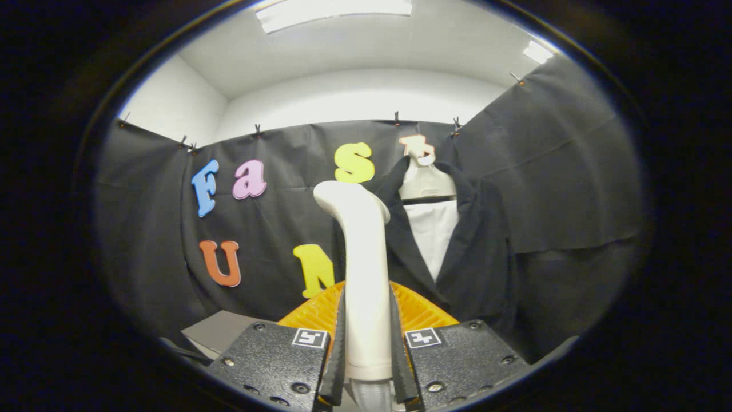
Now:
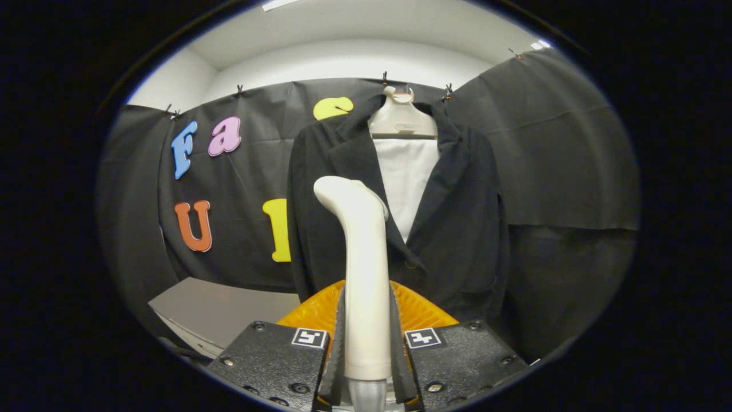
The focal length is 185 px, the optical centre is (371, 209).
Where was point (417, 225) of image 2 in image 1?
[442, 273]
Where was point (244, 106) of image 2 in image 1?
[264, 148]
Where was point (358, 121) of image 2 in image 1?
[394, 190]
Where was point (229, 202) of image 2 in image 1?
[257, 244]
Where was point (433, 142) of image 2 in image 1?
[453, 203]
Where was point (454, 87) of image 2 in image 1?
[461, 121]
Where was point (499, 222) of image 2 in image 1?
[507, 261]
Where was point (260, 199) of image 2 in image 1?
[290, 244]
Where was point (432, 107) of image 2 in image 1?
[450, 167]
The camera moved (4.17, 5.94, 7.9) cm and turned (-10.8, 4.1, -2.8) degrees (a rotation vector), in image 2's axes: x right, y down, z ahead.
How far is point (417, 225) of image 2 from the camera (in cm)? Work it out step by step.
Same point in image 1: (442, 273)
Lens distortion: too large to triangulate
Depth by eye ≈ 27.7 cm
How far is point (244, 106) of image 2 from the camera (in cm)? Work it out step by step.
Same point in image 1: (264, 148)
Lens distortion: too large to triangulate
Depth by eye ≈ 59.9 cm
